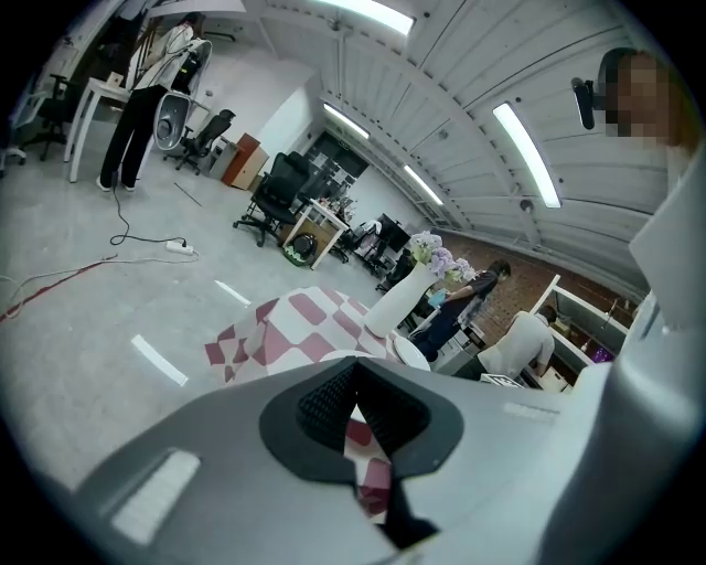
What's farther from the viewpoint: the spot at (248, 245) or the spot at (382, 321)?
The spot at (248, 245).
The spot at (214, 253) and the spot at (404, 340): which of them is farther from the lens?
The spot at (214, 253).
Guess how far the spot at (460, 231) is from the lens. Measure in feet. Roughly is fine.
About 13 feet.
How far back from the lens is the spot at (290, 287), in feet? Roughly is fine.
About 5 feet.
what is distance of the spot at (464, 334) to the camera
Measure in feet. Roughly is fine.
About 7 feet.
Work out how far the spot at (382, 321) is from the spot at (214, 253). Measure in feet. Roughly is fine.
About 5 feet.
